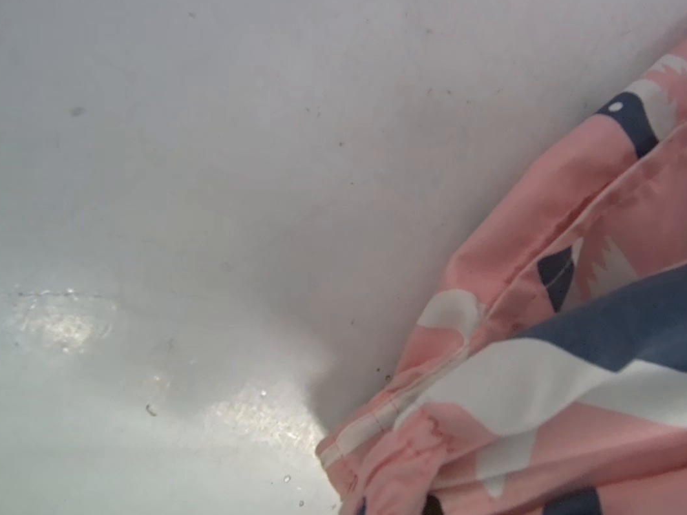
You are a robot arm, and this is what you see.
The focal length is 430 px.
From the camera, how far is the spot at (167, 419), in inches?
Approximately 5.1 in.
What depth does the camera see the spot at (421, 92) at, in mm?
Looks like 126 mm.
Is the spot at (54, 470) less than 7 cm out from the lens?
no
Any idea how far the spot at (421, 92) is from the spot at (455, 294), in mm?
~59 mm
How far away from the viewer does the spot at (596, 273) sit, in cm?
It's 14.4 cm away.
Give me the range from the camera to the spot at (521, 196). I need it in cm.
13.6 cm, roughly.
